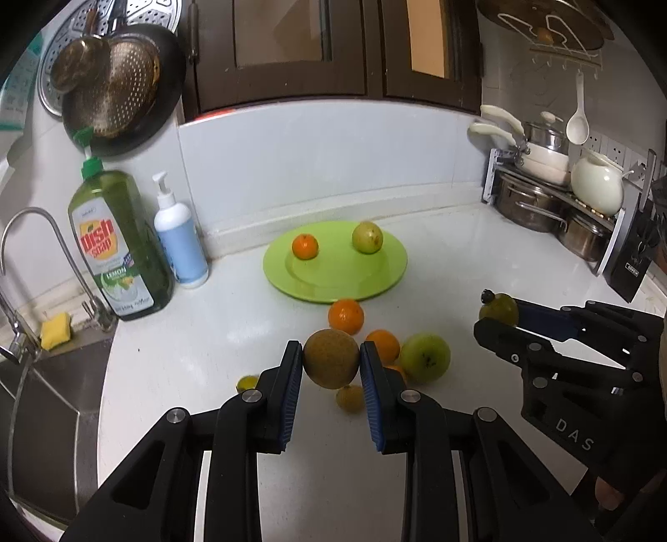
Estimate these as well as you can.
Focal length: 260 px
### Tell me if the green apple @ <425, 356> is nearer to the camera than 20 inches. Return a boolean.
true

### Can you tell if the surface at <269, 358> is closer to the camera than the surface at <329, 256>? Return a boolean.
true

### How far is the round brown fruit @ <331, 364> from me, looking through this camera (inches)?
4.3 inches

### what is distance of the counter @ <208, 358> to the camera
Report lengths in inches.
10.6 inches

